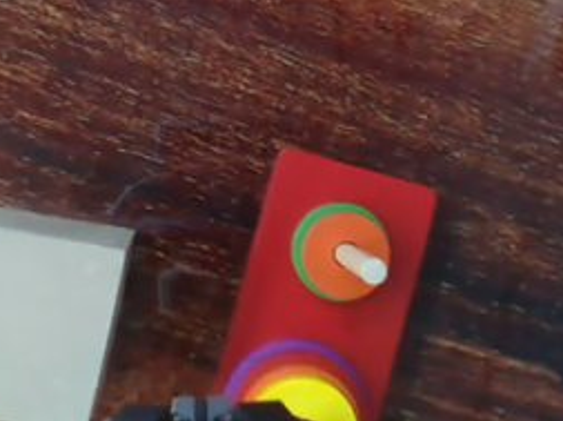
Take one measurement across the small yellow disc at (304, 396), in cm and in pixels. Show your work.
Actual size ≈ 2.9 cm
Endpoints: (270, 385), (355, 413)
Size in pixels = √((355 - 270)² + (413 - 385)²) = 89 px
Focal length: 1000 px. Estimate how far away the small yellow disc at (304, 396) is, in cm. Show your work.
Distance from the camera = focal length · actual size / size in pixels = 1000 · 2.9 / 89 = 32.6 cm
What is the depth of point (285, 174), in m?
0.360
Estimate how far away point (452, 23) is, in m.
0.373
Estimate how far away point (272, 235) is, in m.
0.358
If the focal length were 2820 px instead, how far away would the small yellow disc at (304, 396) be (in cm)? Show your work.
Distance from the camera = focal length · actual size / size in pixels = 2820 · 2.9 / 89 = 91.9 cm
